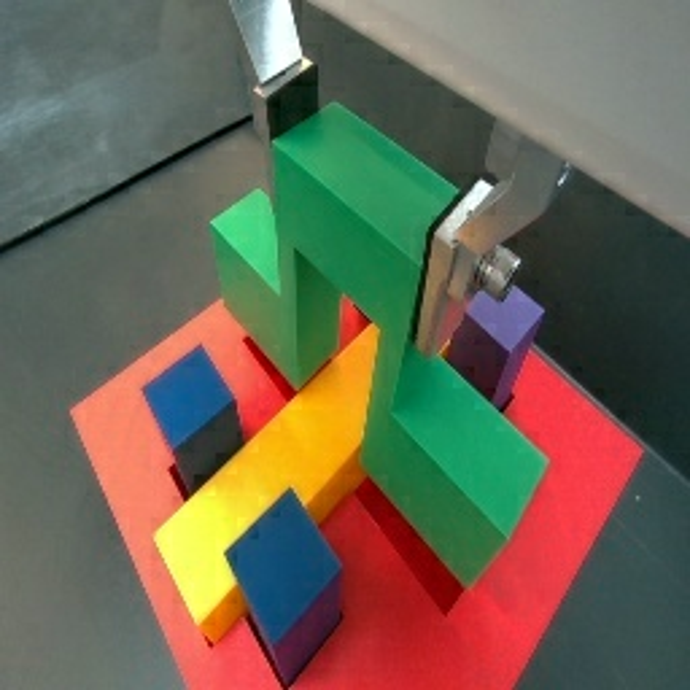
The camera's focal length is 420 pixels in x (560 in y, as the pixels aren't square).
How far off is the spot at x=408, y=586 from whoever took this picture, in cm? Return JSON.
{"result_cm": 19.5}

The spot at x=47, y=375 or the spot at x=128, y=648, which one's closer? Return JSON.
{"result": "spot at x=128, y=648"}

Okay, the spot at x=354, y=421 versus the spot at x=322, y=103: which one's closer to the camera? Return JSON.
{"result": "spot at x=354, y=421"}

distance the spot at x=354, y=421 and the spot at x=408, y=586
In cm, please. Return JSON.
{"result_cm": 6.2}

What is the Euclidean distance between the spot at x=47, y=375 and the spot at x=322, y=103, in cm? Return JSON.
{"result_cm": 32.3}

